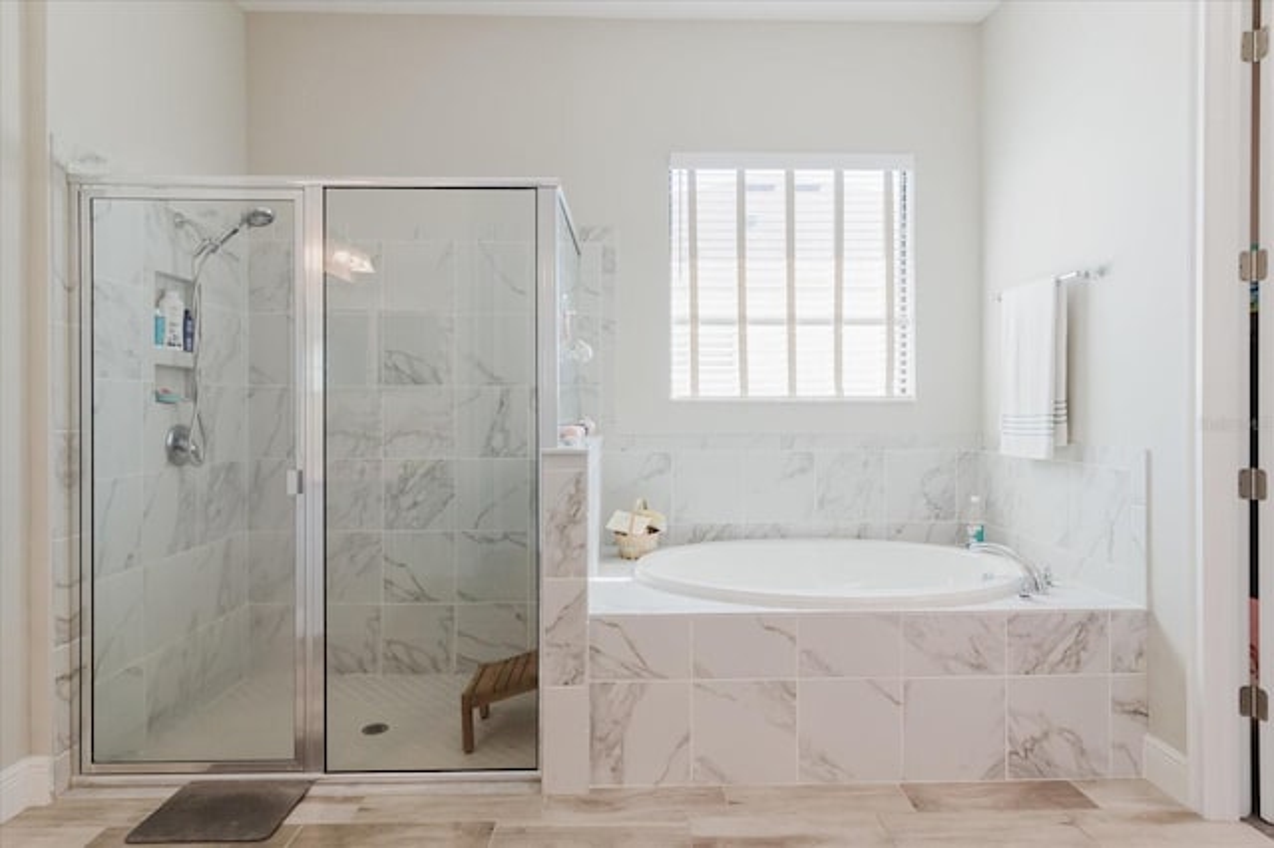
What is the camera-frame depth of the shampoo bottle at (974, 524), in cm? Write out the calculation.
Edge pixels: (973, 494), (975, 547)
True size across the line of sight: about 22.4 cm
Apparent size = sqrt((975 - 973)^2 + (547 - 494)^2) = 53 px
Focal length: about 800 px
Distance from the camera = focal length * true size / apparent size = 800 * 22.4 / 53 = 338.1 cm
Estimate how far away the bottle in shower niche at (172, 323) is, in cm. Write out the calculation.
Edge pixels: (172, 289), (169, 347)
True size across the line of sight: about 18.1 cm
Apparent size = sqrt((172 - 169)^2 + (347 - 289)^2) = 58 px
Distance from the camera = focal length * true size / apparent size = 800 * 18.1 / 58 = 249.7 cm
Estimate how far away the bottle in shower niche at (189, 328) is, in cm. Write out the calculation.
Edge pixels: (188, 308), (188, 352)
True size across the line of sight: about 13.5 cm
Apparent size = 352 - 308 = 44 px
Distance from the camera = focal length * true size / apparent size = 800 * 13.5 / 44 = 245.5 cm
